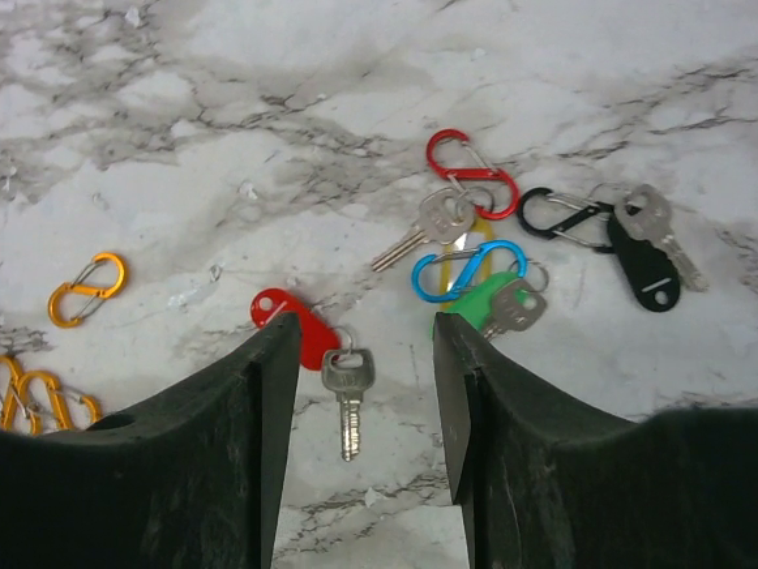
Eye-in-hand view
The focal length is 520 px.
Query: To put the bare silver key @ [348, 383] where the green-tagged key @ [472, 307] is, should it go right or left in the photo?
Result: Right
Query: do the fingertips overshoot the bare silver key @ [348, 383] when the gripper goes 4cm forward? (yes/no)
Result: Yes
Query: Hey, the gripper's getting a bit close to the red-tagged key @ [318, 337] — which way should it scoot sideways to back off?
Result: Right
Query: Moving the gripper 3cm ahead, are its fingertips carried past the green-tagged key @ [472, 307]? (yes/no)
Result: No
